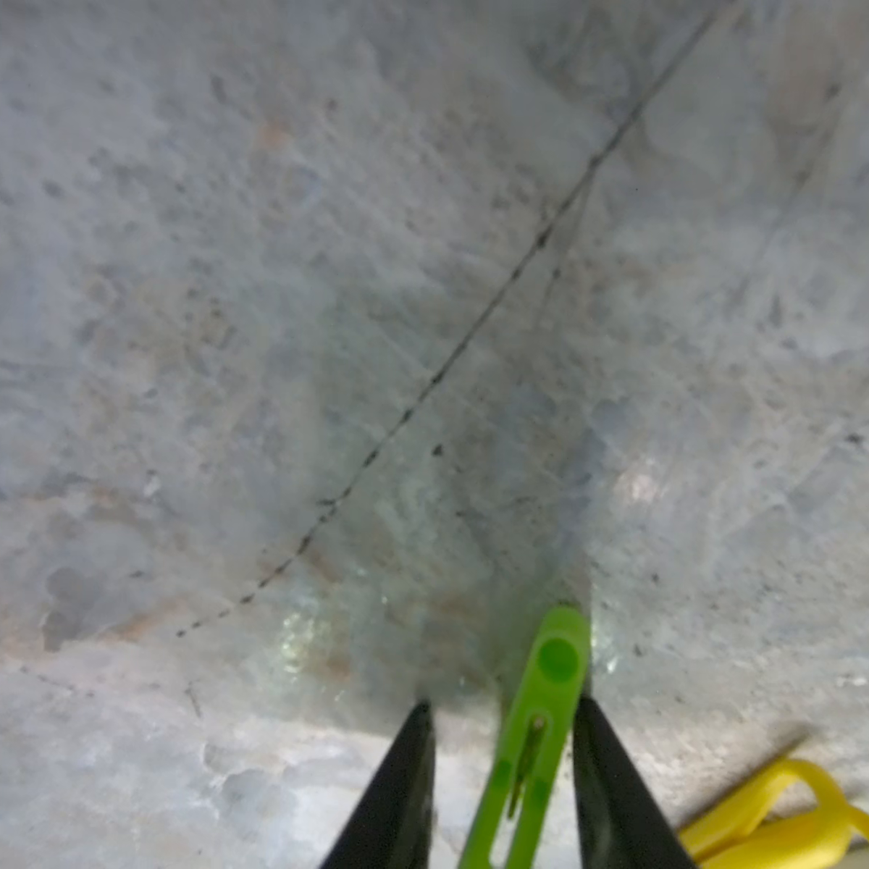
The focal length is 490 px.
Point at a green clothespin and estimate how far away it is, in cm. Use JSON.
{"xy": [538, 722], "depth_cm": 8.7}
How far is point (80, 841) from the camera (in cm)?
11.0
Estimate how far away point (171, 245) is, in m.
0.06
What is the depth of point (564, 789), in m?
0.11
